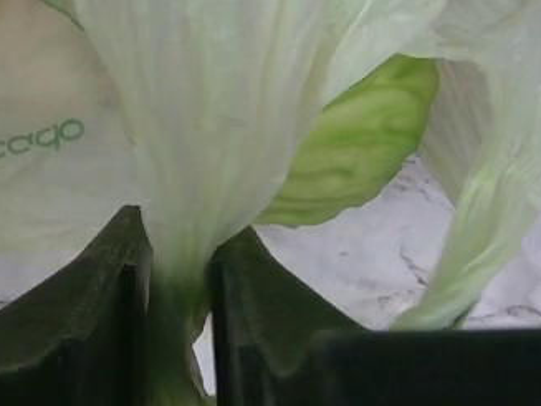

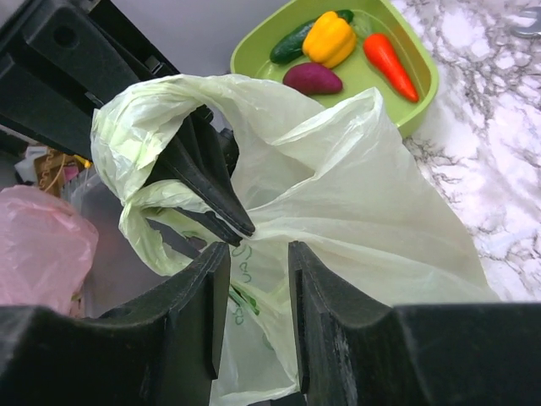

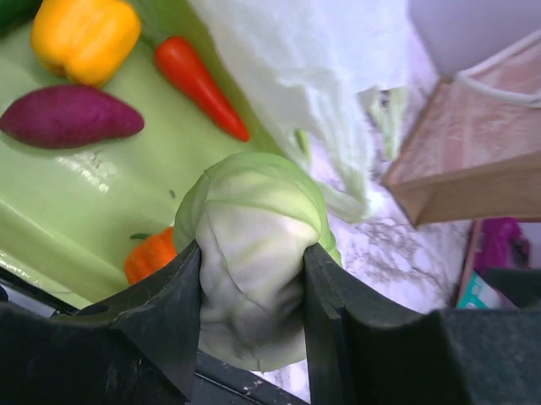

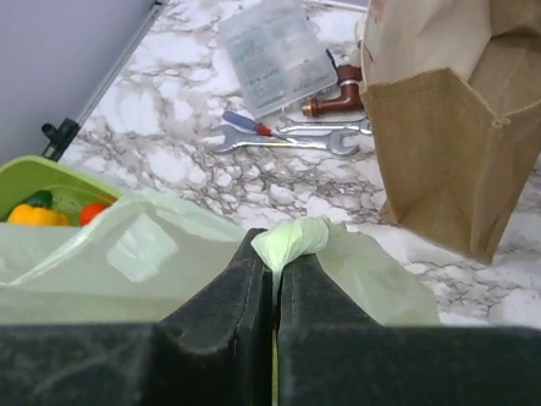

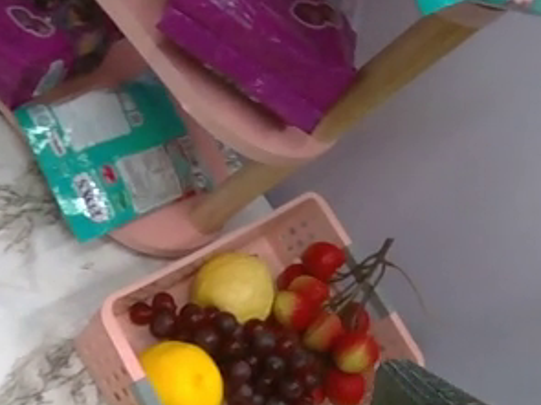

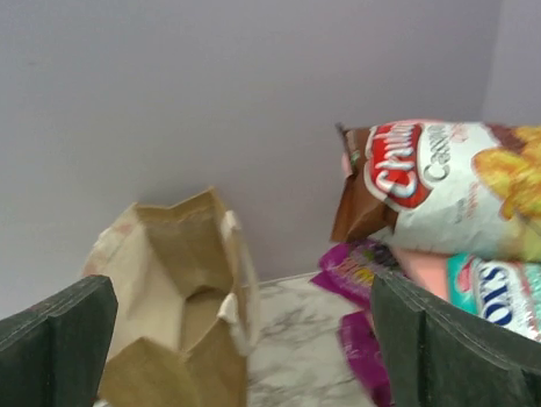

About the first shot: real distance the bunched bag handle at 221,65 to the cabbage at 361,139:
2.7 inches
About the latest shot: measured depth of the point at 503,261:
14.7 inches
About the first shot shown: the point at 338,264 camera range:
10.8 inches
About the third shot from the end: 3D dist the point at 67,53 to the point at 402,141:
24.6 inches
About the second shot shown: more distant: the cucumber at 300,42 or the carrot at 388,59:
the cucumber
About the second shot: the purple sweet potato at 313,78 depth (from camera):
22.7 inches
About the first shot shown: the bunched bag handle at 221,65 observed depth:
4.9 inches
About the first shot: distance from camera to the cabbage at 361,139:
7.2 inches
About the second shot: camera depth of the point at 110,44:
5.6 inches
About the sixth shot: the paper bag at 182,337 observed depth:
31.7 inches
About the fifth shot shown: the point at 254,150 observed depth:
20.8 inches
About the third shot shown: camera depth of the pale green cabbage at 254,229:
4.8 inches
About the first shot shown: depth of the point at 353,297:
10.9 inches
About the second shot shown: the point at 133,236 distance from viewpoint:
5.9 inches
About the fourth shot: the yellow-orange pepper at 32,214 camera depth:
26.4 inches
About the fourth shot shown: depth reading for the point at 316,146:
26.5 inches
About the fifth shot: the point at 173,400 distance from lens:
20.8 inches
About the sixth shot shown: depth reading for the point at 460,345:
3.3 inches
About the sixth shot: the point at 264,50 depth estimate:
24.0 inches
